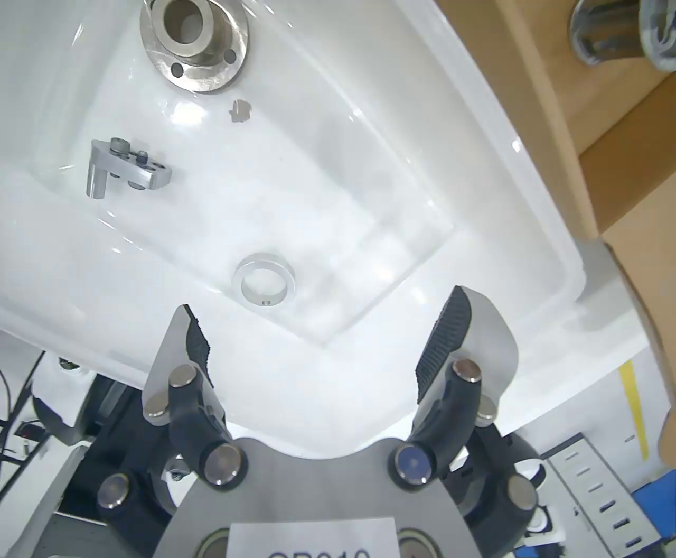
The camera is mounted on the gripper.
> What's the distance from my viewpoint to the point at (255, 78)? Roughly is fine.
147 millimetres
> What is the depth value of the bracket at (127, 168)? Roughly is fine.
150 millimetres
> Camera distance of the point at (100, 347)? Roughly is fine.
237 millimetres
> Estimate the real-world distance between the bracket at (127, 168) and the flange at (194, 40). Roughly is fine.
84 millimetres
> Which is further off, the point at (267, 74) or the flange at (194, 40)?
the point at (267, 74)
